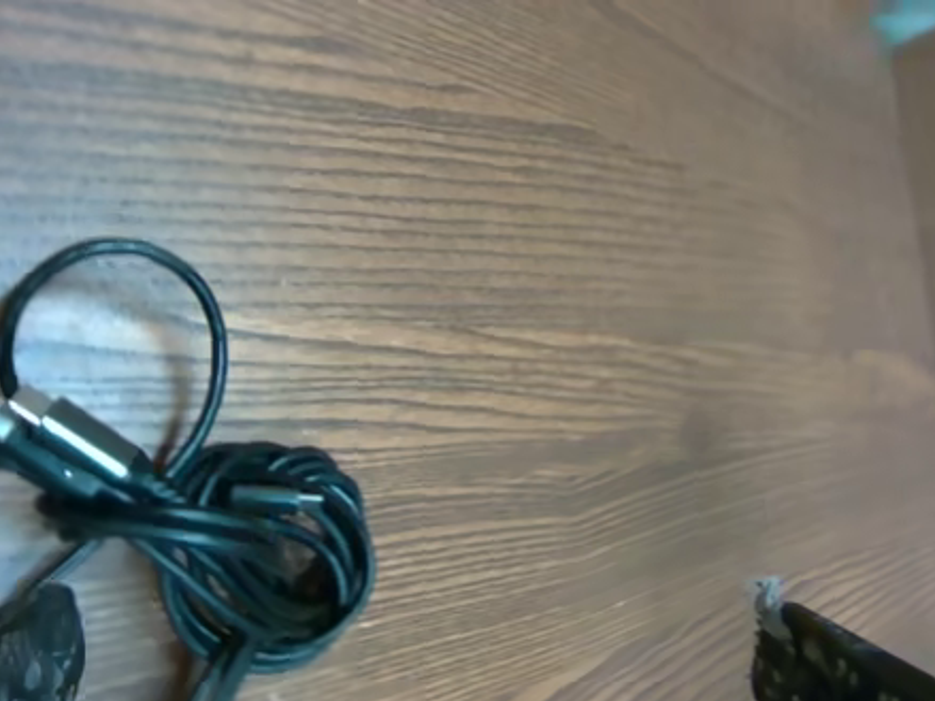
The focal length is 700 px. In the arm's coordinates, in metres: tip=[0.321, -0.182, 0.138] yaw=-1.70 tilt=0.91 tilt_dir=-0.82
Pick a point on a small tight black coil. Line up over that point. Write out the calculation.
Small tight black coil: pixel (267, 559)
Going straight down, the gripper lands at: (112, 569)
Error right in the picture ≈ 0.044 m
Error up in the picture ≈ 0.003 m
Picture right, in the arm's axes = (cos(yaw), sin(yaw)) = (cos(-1.70), sin(-1.70)) = (-0.129, -0.992)
Picture up, in the arm's axes = (-sin(yaw), cos(yaw)) = (0.992, -0.129)
Move = error right · picture right + error up · picture up = 0.044 · (-0.129, -0.992) + 0.003 · (0.992, -0.129) = (-0.003, -0.044) m
New position = tip + move = (0.321, -0.182) + (-0.003, -0.044) = (0.318, -0.226) m
Length of the move = √((-0.003)² + (-0.044)²) = 0.044 m
Lined up before moving (within 0.02 m)? 0.044 ≥ 0.02, so no
